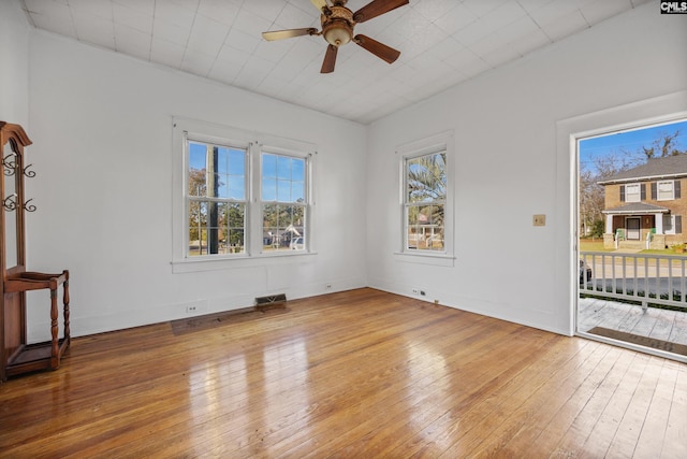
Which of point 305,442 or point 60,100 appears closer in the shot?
point 305,442

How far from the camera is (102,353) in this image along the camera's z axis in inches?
105

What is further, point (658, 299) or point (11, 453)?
point (658, 299)

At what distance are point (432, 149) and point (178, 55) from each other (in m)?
3.53

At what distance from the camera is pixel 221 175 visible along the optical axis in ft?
13.3

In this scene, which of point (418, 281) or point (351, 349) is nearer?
point (351, 349)

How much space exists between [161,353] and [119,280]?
3.83ft

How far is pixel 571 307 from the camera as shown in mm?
3018

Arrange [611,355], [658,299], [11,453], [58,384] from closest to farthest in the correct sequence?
1. [11,453]
2. [58,384]
3. [611,355]
4. [658,299]

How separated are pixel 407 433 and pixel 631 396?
1638mm

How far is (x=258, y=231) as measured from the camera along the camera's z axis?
14.1 feet

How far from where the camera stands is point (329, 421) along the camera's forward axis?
1.72 m

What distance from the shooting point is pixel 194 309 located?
3723mm

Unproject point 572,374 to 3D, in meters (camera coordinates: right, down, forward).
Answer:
(1.78, 1.13, 2.26)

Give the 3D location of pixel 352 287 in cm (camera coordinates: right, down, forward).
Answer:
(17, 106, 534)

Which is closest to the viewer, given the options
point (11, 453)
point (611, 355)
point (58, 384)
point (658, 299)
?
point (11, 453)

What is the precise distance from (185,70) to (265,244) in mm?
2479

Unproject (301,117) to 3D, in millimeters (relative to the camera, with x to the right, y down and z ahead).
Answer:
(-688, -1812, 4719)

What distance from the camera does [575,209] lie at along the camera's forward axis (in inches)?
120

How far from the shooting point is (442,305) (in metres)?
4.20

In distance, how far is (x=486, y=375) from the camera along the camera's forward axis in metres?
2.24

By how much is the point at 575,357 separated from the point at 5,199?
484 cm

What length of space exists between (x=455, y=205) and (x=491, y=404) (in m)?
2.73
